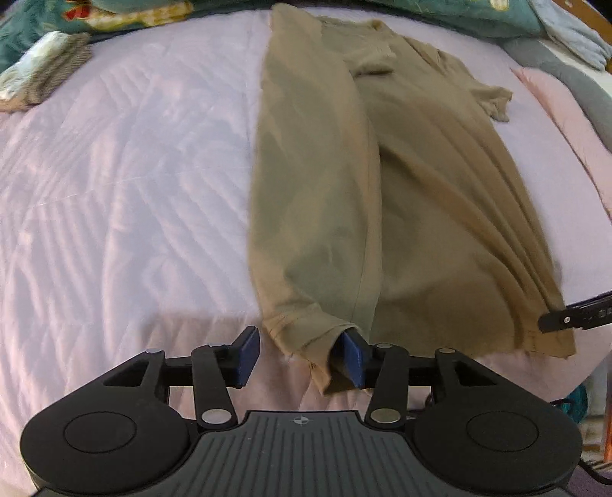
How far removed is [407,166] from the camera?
10.27 inches

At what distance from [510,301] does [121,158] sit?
1.309 feet

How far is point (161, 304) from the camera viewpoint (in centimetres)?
20.1

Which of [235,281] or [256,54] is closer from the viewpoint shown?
[235,281]

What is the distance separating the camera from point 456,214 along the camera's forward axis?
0.241 metres

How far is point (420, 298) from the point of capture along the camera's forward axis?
0.201m

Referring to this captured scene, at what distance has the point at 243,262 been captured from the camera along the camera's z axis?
0.725 ft

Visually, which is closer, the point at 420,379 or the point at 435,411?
the point at 435,411

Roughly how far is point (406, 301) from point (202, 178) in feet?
0.681

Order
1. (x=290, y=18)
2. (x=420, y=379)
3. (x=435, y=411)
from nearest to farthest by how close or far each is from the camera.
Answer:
1. (x=435, y=411)
2. (x=420, y=379)
3. (x=290, y=18)

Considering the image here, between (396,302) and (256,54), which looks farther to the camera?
(256,54)

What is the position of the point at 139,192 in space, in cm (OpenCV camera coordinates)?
(-15.8, -6.9, 23.2)

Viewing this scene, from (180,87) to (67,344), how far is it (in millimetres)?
318

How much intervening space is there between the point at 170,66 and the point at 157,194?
23.3 centimetres

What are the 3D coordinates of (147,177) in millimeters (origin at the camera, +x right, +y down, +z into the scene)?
(-155, -85, 238)

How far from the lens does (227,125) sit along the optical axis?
277mm

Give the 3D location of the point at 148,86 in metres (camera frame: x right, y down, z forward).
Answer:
(-0.209, -0.235, 0.283)

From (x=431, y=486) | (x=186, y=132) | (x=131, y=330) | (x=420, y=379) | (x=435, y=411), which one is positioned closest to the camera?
(x=431, y=486)

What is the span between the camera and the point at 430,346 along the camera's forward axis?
0.192m

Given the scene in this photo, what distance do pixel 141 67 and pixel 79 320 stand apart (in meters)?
0.361

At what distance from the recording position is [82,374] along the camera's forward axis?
16.6 centimetres

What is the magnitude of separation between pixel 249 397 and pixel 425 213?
214 millimetres

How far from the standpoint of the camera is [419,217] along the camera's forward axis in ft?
0.806
